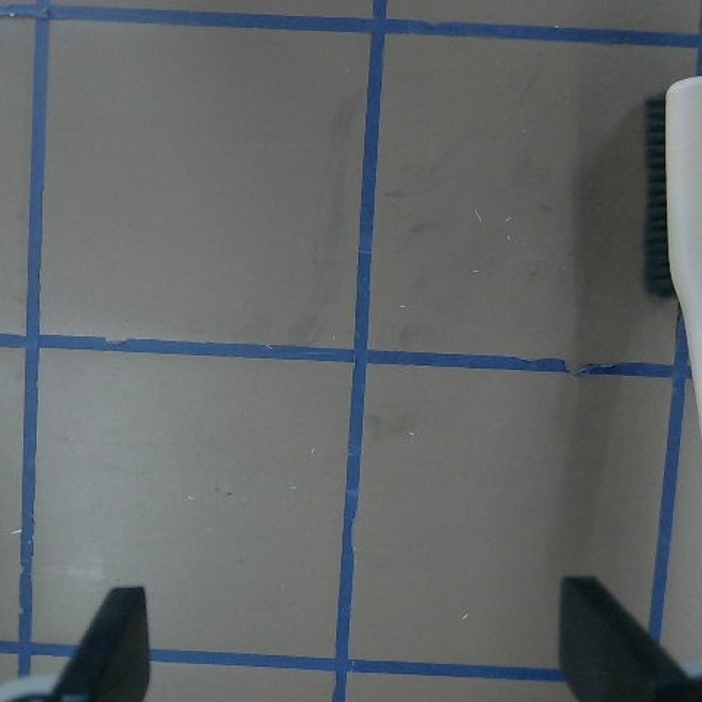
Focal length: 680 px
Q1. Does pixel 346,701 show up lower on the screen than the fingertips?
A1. yes

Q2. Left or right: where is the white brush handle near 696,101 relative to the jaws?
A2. right

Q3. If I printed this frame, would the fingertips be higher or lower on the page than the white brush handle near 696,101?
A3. lower

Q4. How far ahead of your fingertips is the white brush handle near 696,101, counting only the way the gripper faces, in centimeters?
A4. 30.5

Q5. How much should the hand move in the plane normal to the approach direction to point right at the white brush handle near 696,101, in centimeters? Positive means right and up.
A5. (24.5, 19.2)

